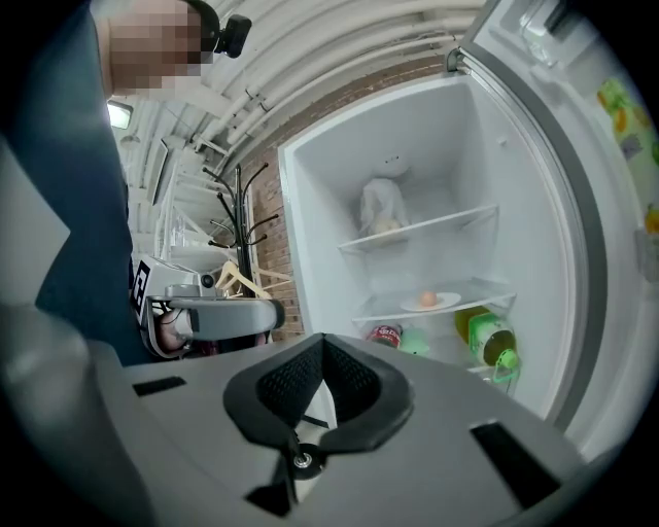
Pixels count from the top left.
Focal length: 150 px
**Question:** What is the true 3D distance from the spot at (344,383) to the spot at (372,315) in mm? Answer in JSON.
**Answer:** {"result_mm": 429}

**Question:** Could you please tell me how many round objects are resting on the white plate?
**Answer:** Just one

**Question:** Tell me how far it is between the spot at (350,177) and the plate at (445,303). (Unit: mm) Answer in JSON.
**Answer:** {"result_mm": 427}

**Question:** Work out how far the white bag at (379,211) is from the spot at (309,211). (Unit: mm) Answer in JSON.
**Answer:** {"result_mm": 244}

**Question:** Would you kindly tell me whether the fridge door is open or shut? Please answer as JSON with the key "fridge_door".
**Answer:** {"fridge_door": "open"}

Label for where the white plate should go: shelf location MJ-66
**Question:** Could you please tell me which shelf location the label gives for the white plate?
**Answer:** The label gives shelf location MJ-66 for the white plate.

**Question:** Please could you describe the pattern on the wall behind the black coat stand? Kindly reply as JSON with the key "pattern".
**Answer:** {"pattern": "brick"}

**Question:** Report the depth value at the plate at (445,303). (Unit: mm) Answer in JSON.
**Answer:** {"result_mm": 307}

